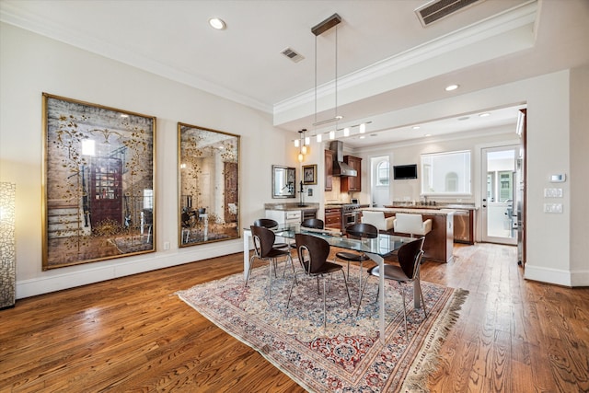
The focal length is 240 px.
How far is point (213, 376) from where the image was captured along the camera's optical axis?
155 centimetres

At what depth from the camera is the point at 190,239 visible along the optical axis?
3.97 metres

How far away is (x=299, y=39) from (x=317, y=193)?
11.3 ft

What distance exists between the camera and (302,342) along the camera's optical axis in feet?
6.13

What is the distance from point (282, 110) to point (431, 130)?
12.4ft

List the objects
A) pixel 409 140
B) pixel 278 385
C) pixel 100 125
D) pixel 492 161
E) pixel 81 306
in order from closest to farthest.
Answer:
1. pixel 278 385
2. pixel 81 306
3. pixel 100 125
4. pixel 492 161
5. pixel 409 140

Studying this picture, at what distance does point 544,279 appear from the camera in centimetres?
304

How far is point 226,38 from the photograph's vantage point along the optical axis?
2.89 meters

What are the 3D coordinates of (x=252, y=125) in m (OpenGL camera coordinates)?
(-0.87, 1.47, -4.87)

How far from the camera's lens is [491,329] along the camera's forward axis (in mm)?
2037

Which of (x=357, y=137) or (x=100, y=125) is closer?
(x=100, y=125)

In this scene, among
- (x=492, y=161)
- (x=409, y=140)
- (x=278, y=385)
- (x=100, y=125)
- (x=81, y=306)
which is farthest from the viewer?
(x=409, y=140)

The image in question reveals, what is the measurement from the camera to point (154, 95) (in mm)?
3578

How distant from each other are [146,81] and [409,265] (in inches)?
166

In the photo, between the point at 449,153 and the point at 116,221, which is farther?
the point at 449,153

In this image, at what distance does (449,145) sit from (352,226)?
16.1 ft

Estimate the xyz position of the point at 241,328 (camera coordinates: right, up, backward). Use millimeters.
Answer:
(-470, -1170, -2092)

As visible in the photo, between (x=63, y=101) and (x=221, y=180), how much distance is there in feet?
7.42

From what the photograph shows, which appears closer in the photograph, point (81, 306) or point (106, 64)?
point (81, 306)

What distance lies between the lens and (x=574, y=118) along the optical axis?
9.44ft

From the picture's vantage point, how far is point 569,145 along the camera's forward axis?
2.90 m

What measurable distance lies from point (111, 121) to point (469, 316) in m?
4.78

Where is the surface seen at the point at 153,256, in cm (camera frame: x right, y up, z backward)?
(-216, -92, -361)
